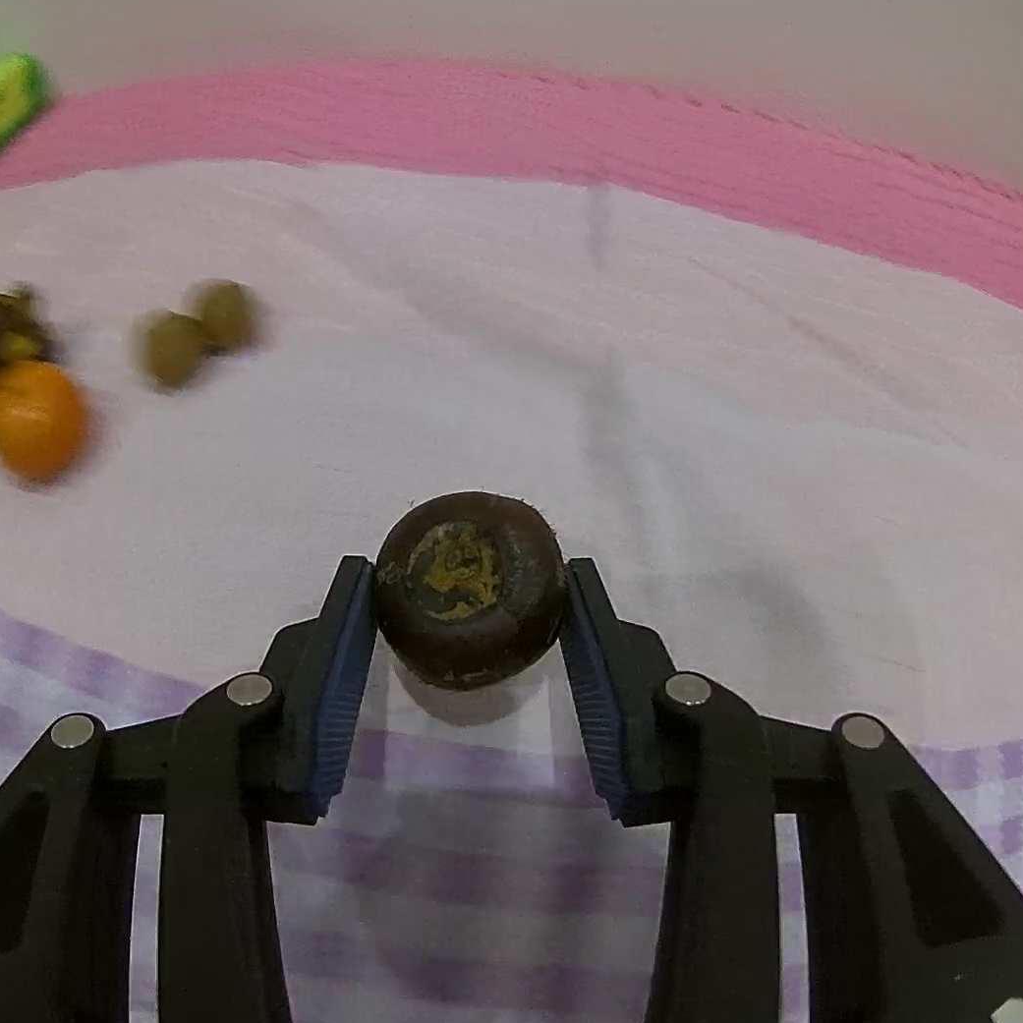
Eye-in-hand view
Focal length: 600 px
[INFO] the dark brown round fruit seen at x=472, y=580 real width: 3.6 centimeters
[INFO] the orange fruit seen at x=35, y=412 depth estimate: 14.9 centimeters
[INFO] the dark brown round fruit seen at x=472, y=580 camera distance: 10.7 centimeters
